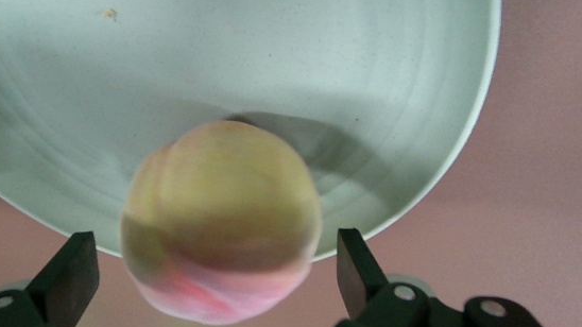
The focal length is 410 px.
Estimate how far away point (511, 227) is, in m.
0.187
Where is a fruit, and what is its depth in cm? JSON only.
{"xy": [222, 224], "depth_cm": 13.5}
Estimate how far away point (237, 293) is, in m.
0.138
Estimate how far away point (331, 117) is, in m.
0.168
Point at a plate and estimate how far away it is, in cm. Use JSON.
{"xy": [101, 6], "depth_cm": 15.9}
